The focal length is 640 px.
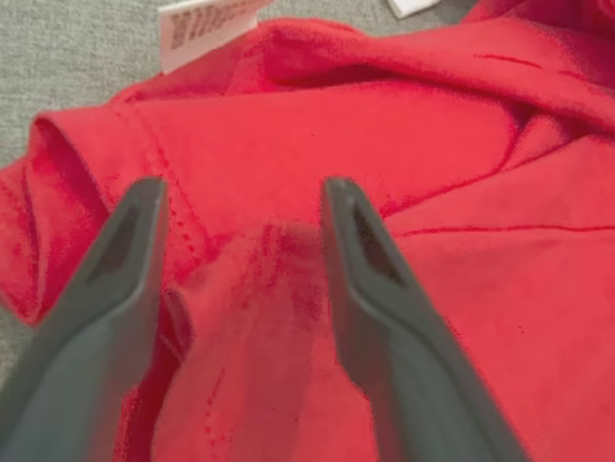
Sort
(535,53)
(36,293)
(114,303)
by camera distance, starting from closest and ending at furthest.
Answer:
(114,303), (36,293), (535,53)

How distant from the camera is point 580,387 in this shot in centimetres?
16.2

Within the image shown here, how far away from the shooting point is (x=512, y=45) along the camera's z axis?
17.2 centimetres

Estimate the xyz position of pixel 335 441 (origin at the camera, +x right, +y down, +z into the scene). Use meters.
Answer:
(0.005, 0.041, 0.129)

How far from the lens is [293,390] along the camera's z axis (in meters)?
0.13

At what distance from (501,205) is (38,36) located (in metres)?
0.12

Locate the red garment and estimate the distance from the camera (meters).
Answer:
[561, 171], 0.168 meters

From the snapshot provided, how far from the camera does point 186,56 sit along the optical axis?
0.14m

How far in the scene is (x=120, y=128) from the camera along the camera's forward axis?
11.6 cm

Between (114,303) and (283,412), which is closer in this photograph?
(114,303)

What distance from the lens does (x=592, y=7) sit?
180 millimetres

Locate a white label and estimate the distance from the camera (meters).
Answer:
(217, 18), 0.123 meters

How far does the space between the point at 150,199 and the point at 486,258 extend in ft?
0.28

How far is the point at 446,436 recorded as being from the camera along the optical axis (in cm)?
7.1

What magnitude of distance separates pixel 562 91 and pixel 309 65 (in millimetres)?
69

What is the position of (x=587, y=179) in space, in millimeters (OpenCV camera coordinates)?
(73, -14, 174)

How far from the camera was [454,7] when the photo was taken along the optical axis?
20.1 cm

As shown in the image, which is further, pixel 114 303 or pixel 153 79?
pixel 153 79

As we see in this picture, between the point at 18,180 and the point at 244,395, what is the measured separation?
2.37 inches
